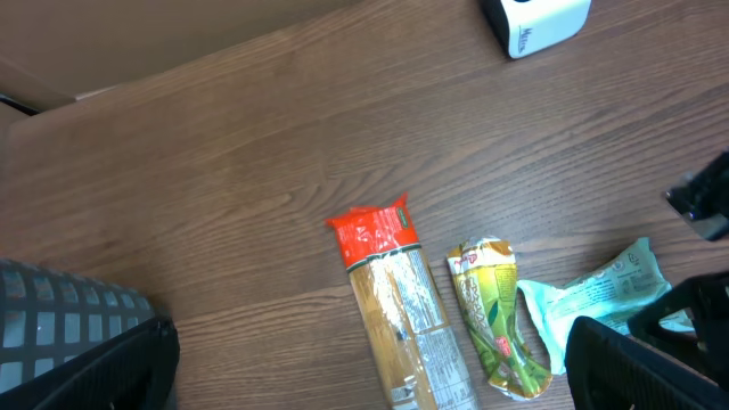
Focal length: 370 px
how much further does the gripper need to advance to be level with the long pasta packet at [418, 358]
roughly 17 centimeters
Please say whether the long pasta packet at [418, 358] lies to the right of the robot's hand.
yes
